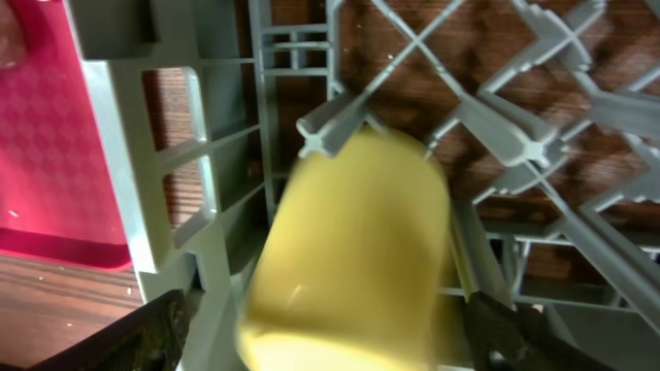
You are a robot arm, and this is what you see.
In terms of depth, which comes first from the camera: the yellow cup at (345,257) or the point at (26,177)?
The yellow cup at (345,257)
In terms of depth, which comes first from the camera: the point at (348,168) or the point at (42,291)?
The point at (348,168)
In terms of depth, which comes first from the camera: the point at (492,200) or the point at (436,190)?
The point at (436,190)
Using depth, how far is the yellow cup at (345,257) from the point at (492,200)?
Roughly 104 millimetres
How much distance separates the camera from the point at (381,44)?
Roughly 157 millimetres
Say the depth of the point at (352,23).
Roughly 155 millimetres
How far are the point at (436,190) and the point at (381,44) from each other?
Roughly 74 millimetres
